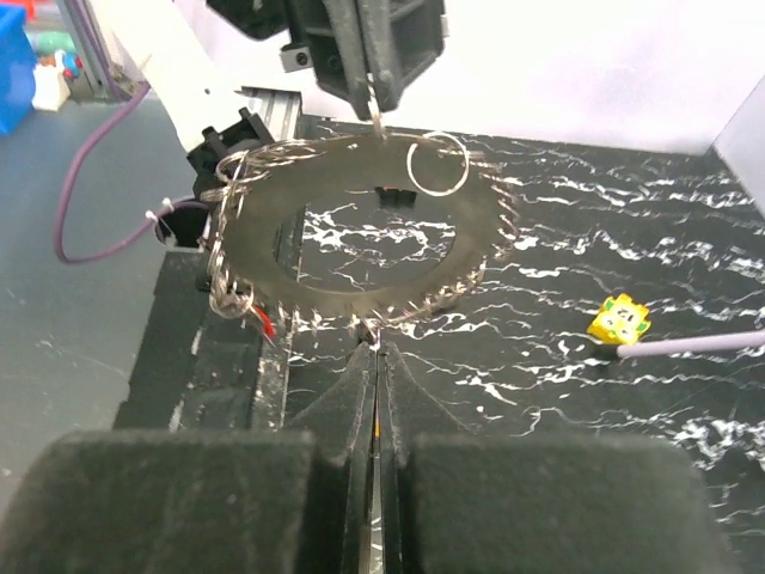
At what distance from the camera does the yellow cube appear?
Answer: About 537 mm.
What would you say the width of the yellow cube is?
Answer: About 54 mm.
